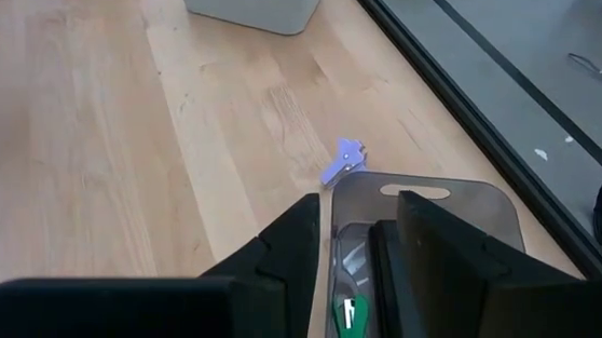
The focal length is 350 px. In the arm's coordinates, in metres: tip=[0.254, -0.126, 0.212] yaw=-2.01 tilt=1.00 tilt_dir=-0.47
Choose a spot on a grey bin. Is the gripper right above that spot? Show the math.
Grey bin: pixel (254, 2)
Going straight down, the gripper lands at: (325, 328)
Gap right in the picture ≈ -0.095 m
Gap up in the picture ≈ 0.358 m
Picture right, in the arm's axes = (cos(yaw), sin(yaw)) = (cos(-2.01), sin(-2.01)) = (-0.425, -0.905)
Picture up, in the arm's axes = (-sin(yaw), cos(yaw)) = (0.905, -0.425)
Move = gap right · picture right + gap up · picture up = -0.095 · (-0.425, -0.905) + 0.358 · (0.905, -0.425) = (0.364, -0.066) m
Goal = tip + move = (0.254, -0.126) + (0.364, -0.066) = (0.618, -0.192) m
Length of the move = √(0.364² + (-0.066)²) = 0.370 m
Lined up (within 0.02 m)? 0.370 ≥ 0.02, so no
